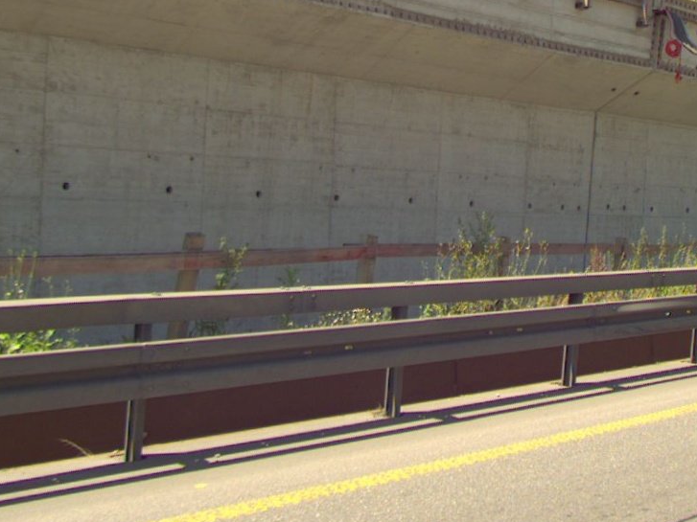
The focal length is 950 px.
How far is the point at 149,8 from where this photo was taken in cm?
936

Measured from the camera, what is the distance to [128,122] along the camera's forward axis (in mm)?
9943

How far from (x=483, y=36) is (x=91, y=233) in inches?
205

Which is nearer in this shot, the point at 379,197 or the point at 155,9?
the point at 155,9

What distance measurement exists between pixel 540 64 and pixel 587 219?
9.76ft

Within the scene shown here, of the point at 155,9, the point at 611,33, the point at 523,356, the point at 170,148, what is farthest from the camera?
the point at 611,33

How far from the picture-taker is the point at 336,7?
1019cm

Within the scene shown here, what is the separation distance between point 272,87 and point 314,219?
1.60 meters

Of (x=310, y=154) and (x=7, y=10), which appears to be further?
(x=310, y=154)

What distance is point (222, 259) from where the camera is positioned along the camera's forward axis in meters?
8.75

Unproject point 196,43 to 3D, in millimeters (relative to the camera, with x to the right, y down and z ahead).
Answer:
(-1606, -2233, 10161)

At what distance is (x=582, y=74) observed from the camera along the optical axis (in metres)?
13.2

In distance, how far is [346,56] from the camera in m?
11.1

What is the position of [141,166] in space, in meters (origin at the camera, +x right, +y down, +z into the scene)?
(-2.15, -0.96, 10.07)

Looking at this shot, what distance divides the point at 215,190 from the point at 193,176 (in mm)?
306

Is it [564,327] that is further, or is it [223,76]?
[223,76]

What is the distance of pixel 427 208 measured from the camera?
12.6m

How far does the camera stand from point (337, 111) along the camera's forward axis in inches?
453

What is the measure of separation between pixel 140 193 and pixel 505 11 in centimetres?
501

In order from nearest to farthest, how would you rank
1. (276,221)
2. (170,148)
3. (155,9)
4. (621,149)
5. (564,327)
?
(564,327)
(155,9)
(170,148)
(276,221)
(621,149)

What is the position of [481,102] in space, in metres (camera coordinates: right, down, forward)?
(1.85, -2.11, 12.96)

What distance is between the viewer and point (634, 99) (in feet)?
48.0

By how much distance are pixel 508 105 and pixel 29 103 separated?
668 cm
